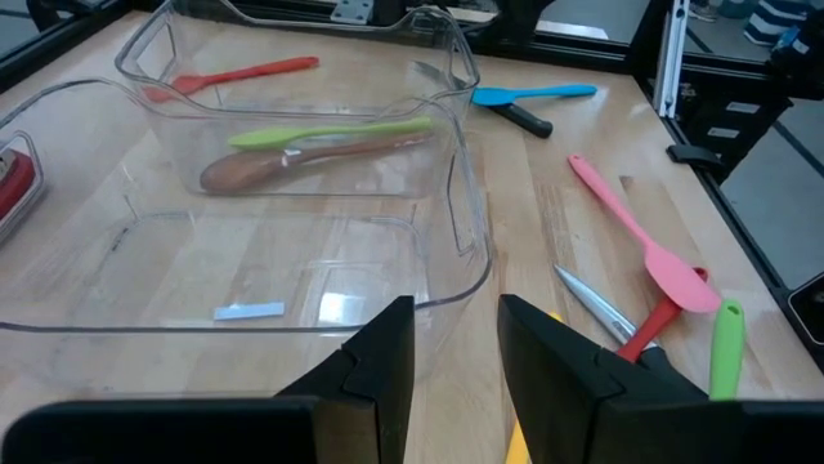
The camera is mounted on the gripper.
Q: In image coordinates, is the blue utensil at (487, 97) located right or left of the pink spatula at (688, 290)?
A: Left
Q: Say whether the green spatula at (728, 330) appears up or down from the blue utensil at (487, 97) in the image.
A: Down
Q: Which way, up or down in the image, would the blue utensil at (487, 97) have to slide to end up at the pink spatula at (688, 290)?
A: Down
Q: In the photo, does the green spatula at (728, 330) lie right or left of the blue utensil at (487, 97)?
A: Right
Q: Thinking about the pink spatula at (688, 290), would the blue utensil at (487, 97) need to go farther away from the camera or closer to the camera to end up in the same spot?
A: Closer
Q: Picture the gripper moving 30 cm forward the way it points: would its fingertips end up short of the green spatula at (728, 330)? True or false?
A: False
